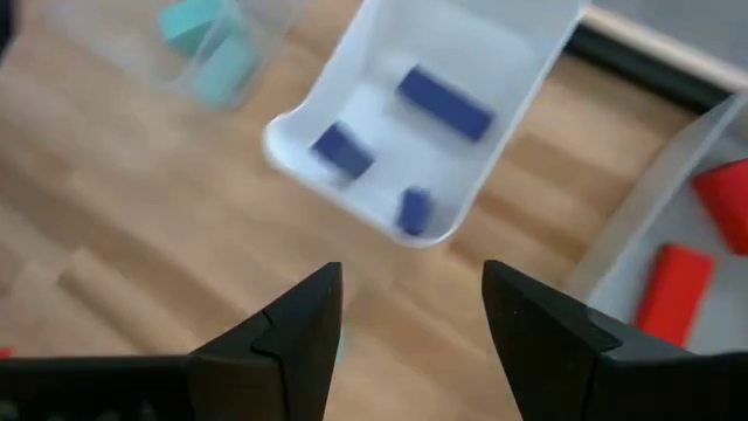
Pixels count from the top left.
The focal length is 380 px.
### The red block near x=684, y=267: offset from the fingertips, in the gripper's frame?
19.6cm to the right / 7.0cm down / 13.2cm forward.

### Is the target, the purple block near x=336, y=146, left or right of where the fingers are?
Left.

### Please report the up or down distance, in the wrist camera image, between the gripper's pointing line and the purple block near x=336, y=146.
1.0cm up.

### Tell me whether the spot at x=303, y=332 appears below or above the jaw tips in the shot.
Below.

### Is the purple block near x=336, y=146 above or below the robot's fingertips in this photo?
Above.

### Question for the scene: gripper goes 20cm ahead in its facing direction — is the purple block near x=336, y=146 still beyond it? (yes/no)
No.

